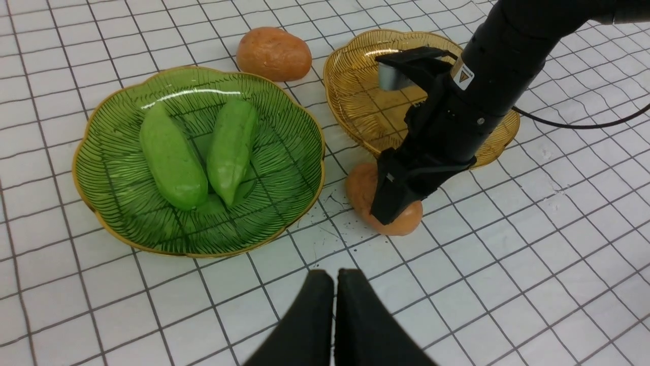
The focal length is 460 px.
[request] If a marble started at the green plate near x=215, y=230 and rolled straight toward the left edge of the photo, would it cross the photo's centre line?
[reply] no
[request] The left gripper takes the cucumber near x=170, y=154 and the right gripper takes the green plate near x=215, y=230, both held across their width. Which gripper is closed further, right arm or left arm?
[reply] left arm
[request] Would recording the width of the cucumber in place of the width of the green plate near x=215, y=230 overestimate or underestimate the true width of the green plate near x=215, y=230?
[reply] underestimate
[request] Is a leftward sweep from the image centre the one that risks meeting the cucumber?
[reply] yes
